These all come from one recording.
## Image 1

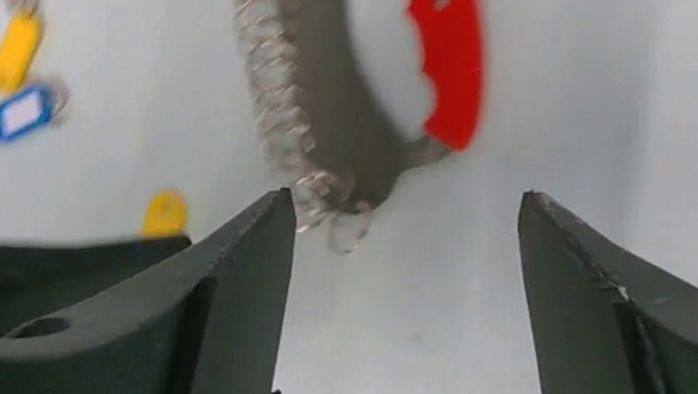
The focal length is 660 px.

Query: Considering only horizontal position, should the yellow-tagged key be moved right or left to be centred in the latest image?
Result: Right.
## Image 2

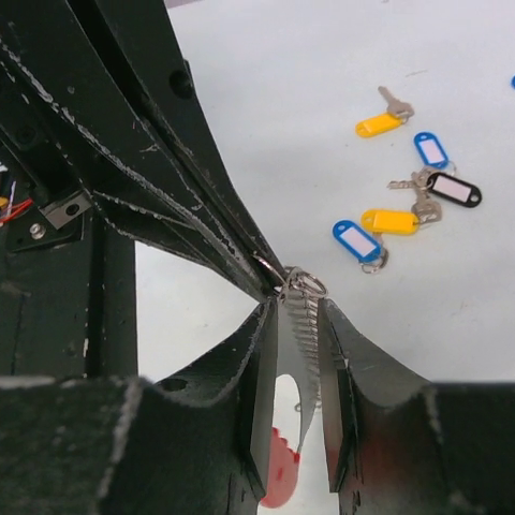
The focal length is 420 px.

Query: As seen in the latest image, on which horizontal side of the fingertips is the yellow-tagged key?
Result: Right.
